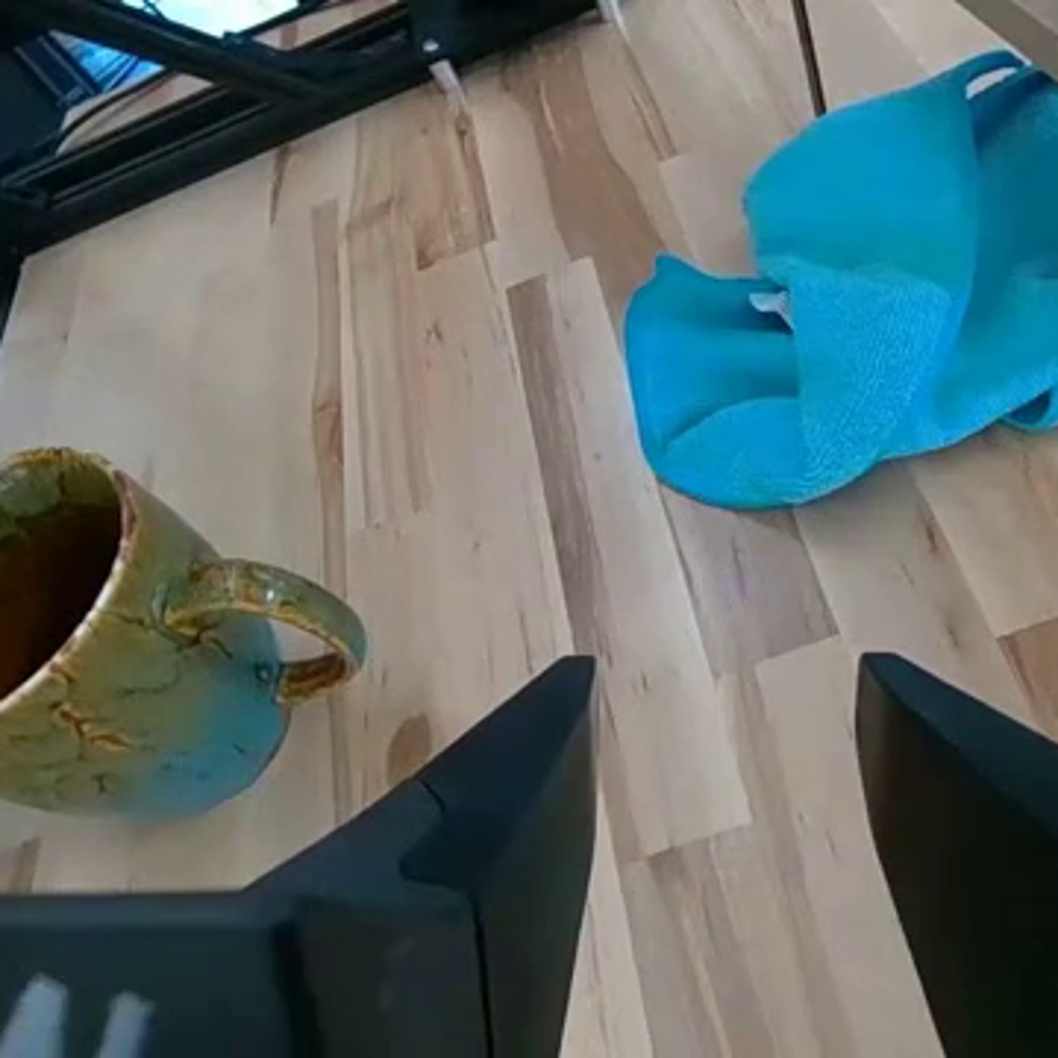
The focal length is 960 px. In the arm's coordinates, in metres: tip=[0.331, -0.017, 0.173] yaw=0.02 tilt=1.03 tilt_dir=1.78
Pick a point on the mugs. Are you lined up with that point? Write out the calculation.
Mugs: at (177, 692)
Going straight down, the gripper lands at: (902, 1001)
Offset right in the picture ≈ -0.191 m
Offset up in the picture ≈ 0.081 m
Picture right, in the arm's axes = (cos(yaw), sin(yaw)) = (cos(0.02), sin(0.02)) = (1.000, 0.020)
Picture up, in the arm's axes = (-sin(yaw), cos(yaw)) = (-0.020, 1.000)
Move = offset right × picture right + offset up × picture up = -0.191 × (1.000, 0.020) + 0.081 × (-0.020, 1.000) = (-0.193, 0.077) m
Goal = tip + move = (0.331, -0.017) + (-0.193, 0.077) = (0.138, 0.060) m
Length of the move = √((-0.193)² + 0.077²) = 0.208 m
Lined up (within 0.02 m)? 0.208 ≥ 0.02, so no
